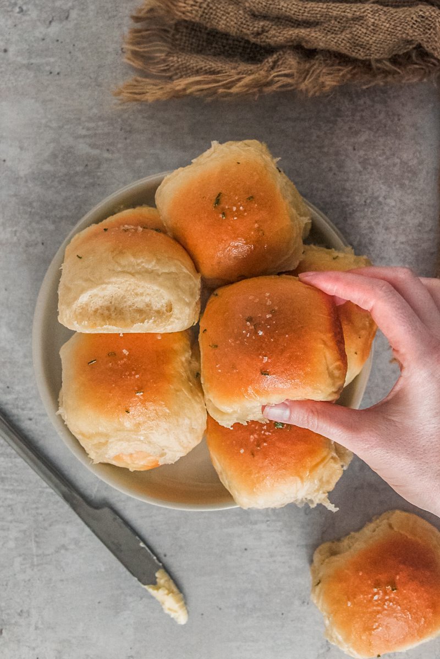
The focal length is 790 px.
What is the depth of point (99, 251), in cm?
37.7
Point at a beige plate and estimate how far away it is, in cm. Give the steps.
Pixel: (48, 374)
Opposite edges: (98, 205), (185, 508)
Apparent span = √((185 - 98)² + (508 - 205)²) = 315 px
Physical span ≈ 17.5 cm
Distance from the camera = focal length × physical span / apparent span = 790 × 17.5 / 315 = 43.9 cm
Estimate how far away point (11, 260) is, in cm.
47.9
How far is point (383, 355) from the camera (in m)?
0.48
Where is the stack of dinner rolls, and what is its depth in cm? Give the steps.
Pixel: (238, 330)
Opposite edges: (182, 169), (243, 507)
Apparent span = √((243 - 182)² + (507 - 169)²) = 343 px
Physical span ≈ 17.0 cm
Distance from the camera = focal length × physical span / apparent span = 790 × 17.0 / 343 = 39.2 cm
